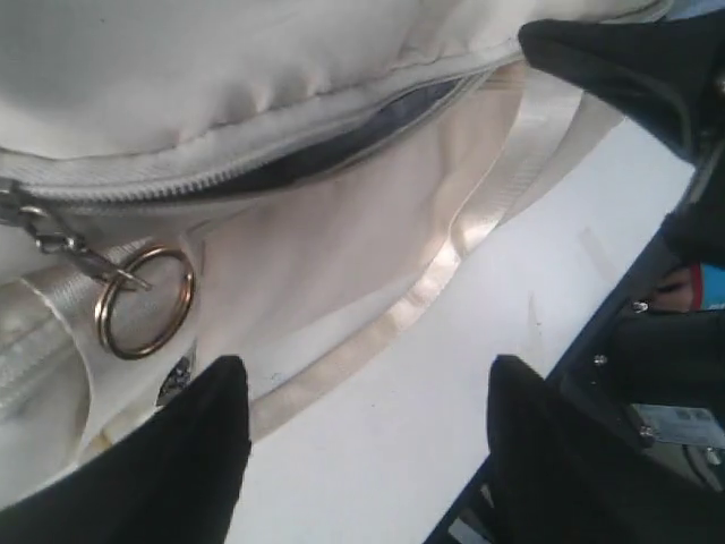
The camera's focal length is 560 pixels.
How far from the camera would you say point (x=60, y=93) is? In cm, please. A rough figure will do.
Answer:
10 cm
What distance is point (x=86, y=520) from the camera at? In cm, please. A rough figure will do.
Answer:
6 cm
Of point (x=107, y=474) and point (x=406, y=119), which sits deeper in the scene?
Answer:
Point (x=406, y=119)
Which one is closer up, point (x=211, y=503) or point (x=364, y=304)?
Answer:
Point (x=211, y=503)
